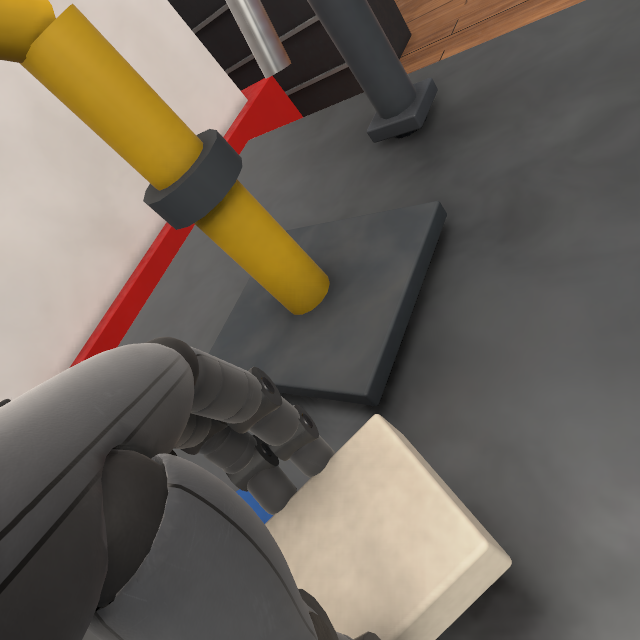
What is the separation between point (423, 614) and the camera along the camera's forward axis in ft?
0.461

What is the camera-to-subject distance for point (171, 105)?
165.5cm

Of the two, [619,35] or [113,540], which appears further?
[619,35]

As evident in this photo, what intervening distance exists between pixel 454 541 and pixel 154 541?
3.92 inches

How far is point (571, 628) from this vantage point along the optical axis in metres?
0.168

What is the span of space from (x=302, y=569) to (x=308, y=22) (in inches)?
101.26

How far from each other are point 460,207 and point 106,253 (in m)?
1.389

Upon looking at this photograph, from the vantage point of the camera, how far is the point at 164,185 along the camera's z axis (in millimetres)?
255

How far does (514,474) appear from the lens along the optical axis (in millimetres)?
208

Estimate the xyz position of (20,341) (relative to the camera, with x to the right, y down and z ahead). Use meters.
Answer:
(-0.811, 0.058, 1.322)

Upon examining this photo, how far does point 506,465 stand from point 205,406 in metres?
0.139

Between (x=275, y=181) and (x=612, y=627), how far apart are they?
47.2 centimetres

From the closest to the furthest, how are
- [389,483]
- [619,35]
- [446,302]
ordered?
[389,483] < [446,302] < [619,35]

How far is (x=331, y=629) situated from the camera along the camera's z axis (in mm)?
104

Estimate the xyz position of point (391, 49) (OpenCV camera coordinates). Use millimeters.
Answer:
(56, -213, 384)

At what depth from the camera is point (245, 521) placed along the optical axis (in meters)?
0.088

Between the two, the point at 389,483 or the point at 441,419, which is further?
the point at 441,419

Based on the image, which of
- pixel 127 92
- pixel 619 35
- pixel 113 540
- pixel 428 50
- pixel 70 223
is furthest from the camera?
pixel 428 50

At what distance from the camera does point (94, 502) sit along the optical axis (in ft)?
0.234

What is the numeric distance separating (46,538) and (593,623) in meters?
0.181

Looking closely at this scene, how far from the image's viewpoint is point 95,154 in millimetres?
1470

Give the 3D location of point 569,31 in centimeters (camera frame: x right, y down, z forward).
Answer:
(18.8, -21.7, 36.8)

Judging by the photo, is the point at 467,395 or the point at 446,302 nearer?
the point at 467,395
